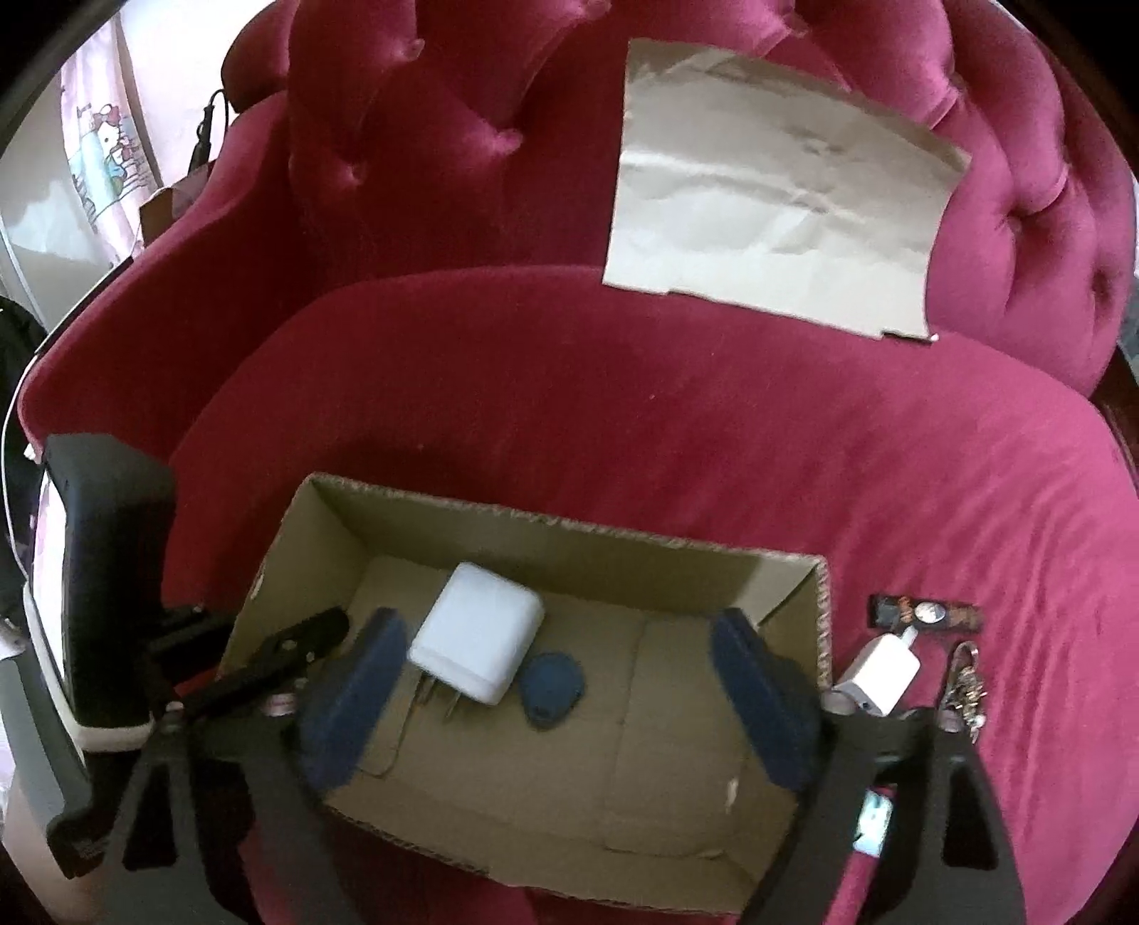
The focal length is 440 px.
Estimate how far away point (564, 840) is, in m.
0.137
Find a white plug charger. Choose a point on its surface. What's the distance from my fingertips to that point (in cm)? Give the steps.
Where the fingertips would meet: pixel (565, 614), depth: about 12.9 cm
White plug charger: pixel (478, 649), depth: about 16.4 cm
Forward = object depth - fingertip depth = 16.4 - 12.9 = 3.5 cm
Right of the fingertips: about -3.4 cm
Down from the fingertips: about 2.5 cm
Straight-line distance = sqrt(forward^2 + right^2 + down^2) = sqrt(3.5^2 + (-3.4)^2 + 2.5^2) = 5.5 cm
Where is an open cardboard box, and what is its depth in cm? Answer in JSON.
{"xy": [641, 542], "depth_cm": 14.1}
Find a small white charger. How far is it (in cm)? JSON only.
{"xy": [879, 672], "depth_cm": 13.8}
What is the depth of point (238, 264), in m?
0.337
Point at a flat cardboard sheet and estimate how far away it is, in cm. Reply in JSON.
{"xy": [776, 213], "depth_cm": 28.4}
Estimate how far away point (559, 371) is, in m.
0.285
